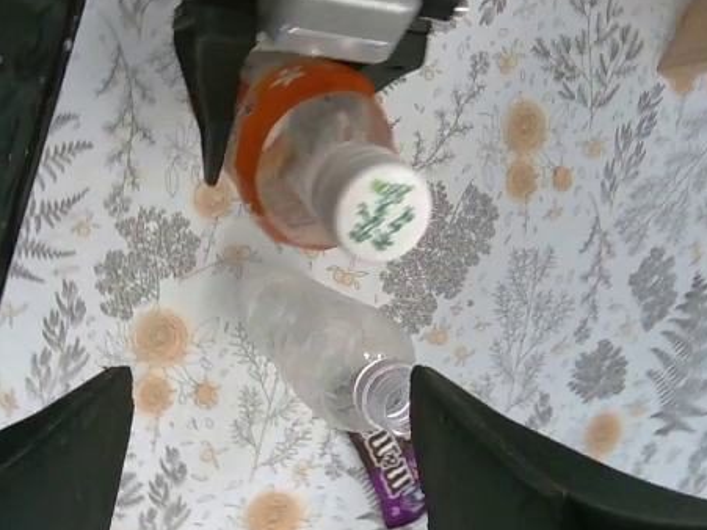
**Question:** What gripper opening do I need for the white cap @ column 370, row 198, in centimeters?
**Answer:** I'd estimate 3.5 centimeters.

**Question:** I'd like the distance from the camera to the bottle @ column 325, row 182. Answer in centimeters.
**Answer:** 17.7 centimeters from the camera.

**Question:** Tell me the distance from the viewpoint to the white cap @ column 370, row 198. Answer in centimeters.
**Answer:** 16.8 centimeters from the camera.

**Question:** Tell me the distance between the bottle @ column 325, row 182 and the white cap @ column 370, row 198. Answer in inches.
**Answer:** Around 0.6 inches, point to point.

